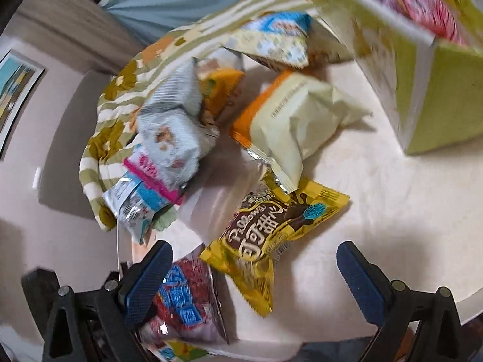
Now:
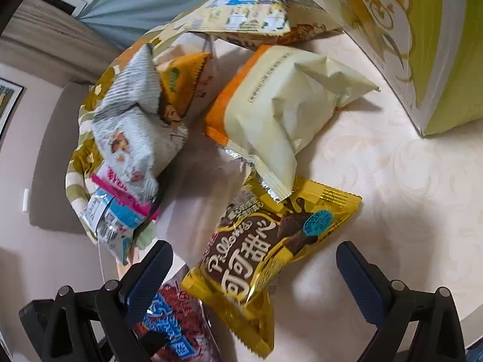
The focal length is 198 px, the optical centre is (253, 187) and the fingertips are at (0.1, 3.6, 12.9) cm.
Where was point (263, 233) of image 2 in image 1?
[273, 215]
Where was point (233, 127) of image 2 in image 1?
[256, 134]
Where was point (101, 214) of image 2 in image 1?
[127, 195]
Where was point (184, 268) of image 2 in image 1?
[200, 246]
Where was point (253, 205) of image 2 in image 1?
[267, 195]
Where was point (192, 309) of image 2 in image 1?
[204, 281]
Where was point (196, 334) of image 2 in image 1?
[204, 303]
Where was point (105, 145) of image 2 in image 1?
[150, 135]
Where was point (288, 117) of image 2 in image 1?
[299, 132]
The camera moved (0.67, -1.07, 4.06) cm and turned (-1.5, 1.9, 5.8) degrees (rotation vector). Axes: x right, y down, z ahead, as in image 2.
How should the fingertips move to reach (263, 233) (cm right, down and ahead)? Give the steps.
Match in image 1: (273, 215)
Lens distortion: small
With the camera's turn undone = (273, 215) rotated by (1.5, -1.9, -5.8) degrees = (269, 208)
Shift in y = 208 - 233 = -25 px
Pixels from centre = 208 - 187 = 21 px
Depth = (focal length · move down - pixels from centre · move ahead) / shift = (198 · (-1.07) - 21 · 4.06) / (-25) = (-211.86 - 85.26) / (-25) = -297.12 / (-25) = 11.9 cm
Right of the camera = (x - centre x) · depth / focal length = (263 - 253) · 11.9 / 198 = 0.6 cm
Down from the camera = (y - centre y) · depth / focal length = (233 - 187) · 11.9 / 198 = 2.8 cm
Offset = (right, down, depth) - fingertips = (0.6, 2.8, 11.9) - (0.1, 3.6, 12.9) = (0.5, -0.8, -1.0) cm
Between the fingers? maybe
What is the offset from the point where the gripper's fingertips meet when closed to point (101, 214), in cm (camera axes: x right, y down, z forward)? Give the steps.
Match in image 1: (127, 195)
Lens distortion: too large to triangulate
Estimated depth ≈ 18.8 cm
Right of the camera ≈ -18.8 cm
Down from the camera ≈ 3.3 cm
Offset = (right, down, depth) - fingertips = (-18.8, 3.3, 18.8) - (0.1, 3.6, 12.9) = (-18.9, -0.3, 5.9) cm
Between the fingers? no
